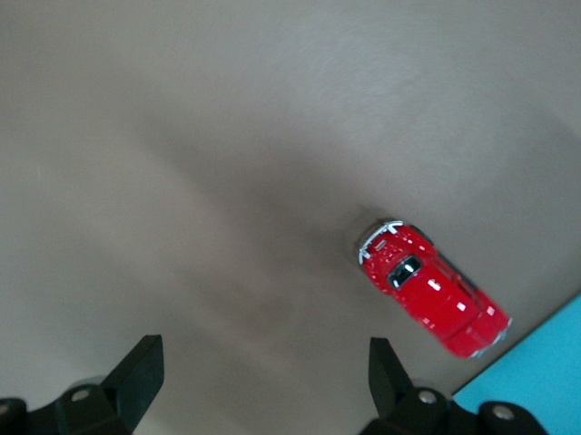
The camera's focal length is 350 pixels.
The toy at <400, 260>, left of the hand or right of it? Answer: Right.
